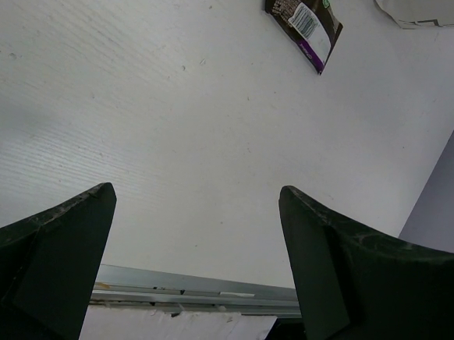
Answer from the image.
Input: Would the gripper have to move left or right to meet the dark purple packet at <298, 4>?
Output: Right.
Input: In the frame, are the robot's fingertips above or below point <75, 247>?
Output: Above.
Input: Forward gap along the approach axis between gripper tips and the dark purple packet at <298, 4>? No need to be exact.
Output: Approx. 0.21 m.
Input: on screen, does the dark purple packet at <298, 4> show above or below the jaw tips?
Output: Above.
